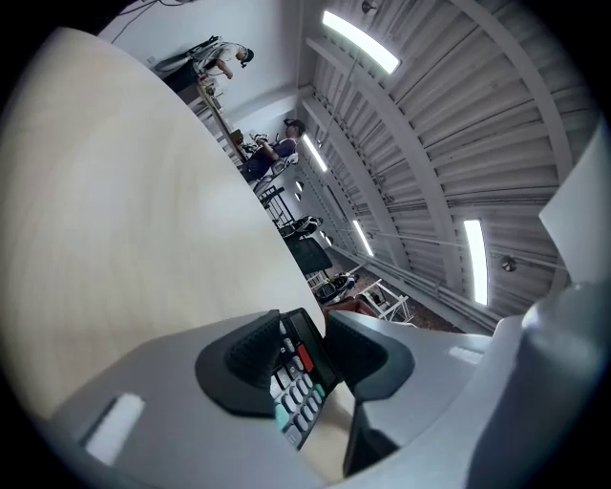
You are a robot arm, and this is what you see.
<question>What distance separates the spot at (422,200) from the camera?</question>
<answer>The spot at (422,200) sits about 2135 millimeters away.</answer>
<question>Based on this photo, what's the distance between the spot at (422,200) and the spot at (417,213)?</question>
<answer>Somewhere around 361 millimeters.</answer>
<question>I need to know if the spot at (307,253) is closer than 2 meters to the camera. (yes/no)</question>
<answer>yes</answer>
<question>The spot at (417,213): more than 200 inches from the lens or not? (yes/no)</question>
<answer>no</answer>
